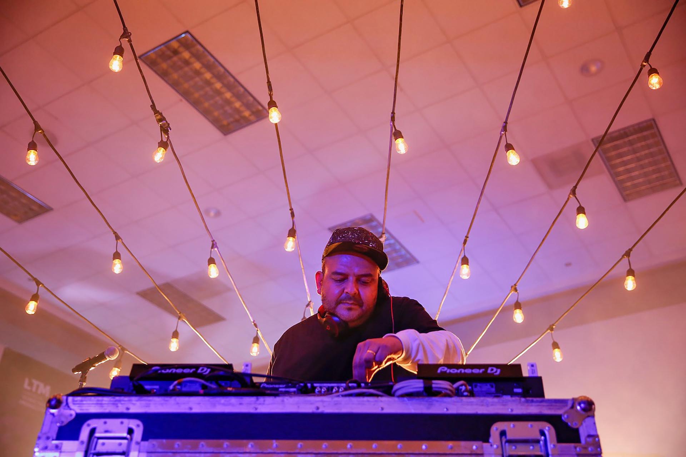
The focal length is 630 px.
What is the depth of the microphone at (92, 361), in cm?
284.4
